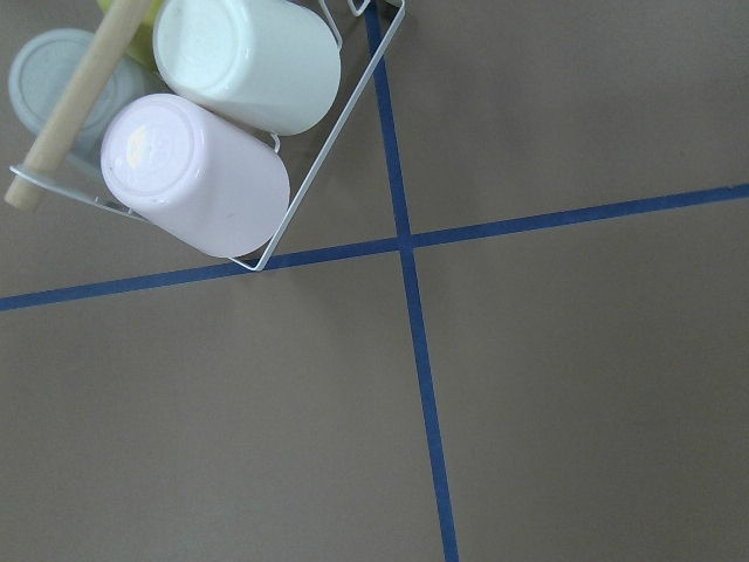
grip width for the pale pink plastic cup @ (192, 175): 6.2cm.
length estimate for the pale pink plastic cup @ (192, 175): 10.0cm.
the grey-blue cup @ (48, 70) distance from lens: 26.3cm.
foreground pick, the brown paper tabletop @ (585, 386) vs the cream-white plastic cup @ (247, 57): The cream-white plastic cup.
